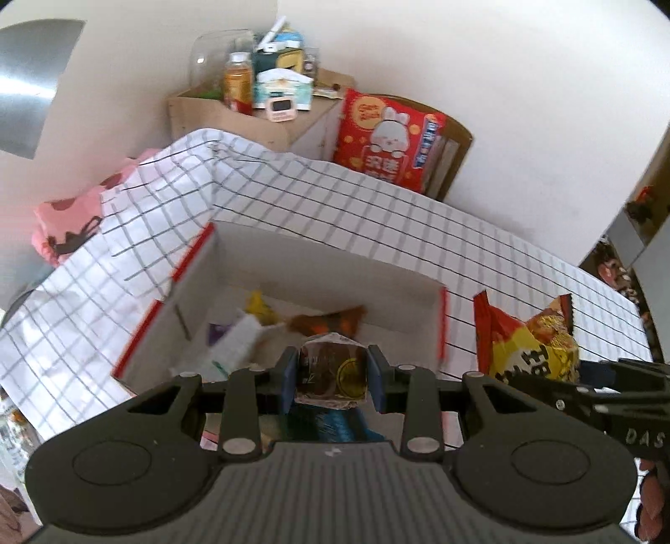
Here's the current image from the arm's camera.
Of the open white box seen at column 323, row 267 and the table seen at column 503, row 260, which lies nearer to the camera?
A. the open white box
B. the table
A. the open white box
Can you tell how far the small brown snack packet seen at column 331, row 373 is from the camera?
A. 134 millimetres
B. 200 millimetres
A. 134 millimetres
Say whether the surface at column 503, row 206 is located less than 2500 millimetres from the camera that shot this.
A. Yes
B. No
A. Yes
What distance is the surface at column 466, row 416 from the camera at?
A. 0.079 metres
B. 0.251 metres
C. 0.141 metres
A. 0.079 metres
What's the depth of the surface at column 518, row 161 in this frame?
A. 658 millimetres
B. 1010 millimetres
B. 1010 millimetres
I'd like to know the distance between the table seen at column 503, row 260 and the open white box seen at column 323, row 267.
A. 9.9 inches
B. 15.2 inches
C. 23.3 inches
B. 15.2 inches
